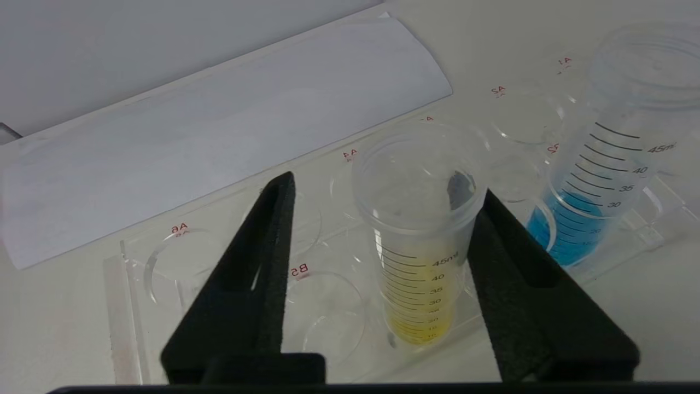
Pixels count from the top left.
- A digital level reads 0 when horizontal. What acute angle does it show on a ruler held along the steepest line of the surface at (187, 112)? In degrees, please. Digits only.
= 1
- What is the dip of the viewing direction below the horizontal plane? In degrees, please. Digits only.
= 62
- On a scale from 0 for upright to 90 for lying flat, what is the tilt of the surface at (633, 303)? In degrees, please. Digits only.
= 90
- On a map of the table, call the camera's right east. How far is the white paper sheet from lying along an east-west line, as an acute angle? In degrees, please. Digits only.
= 25
